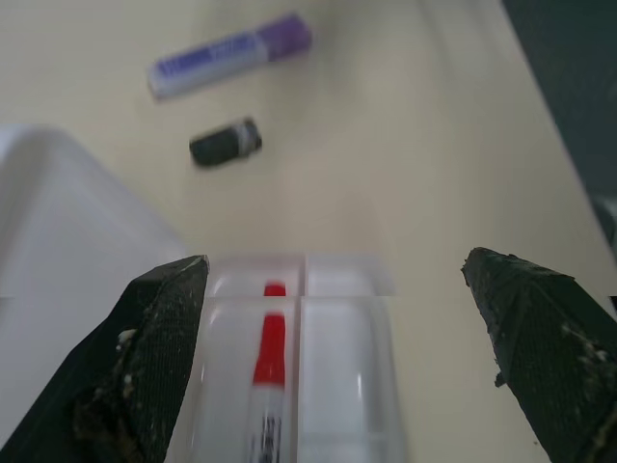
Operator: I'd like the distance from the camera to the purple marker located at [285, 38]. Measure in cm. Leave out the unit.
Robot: 25
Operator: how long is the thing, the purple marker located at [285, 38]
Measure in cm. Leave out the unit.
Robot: 11
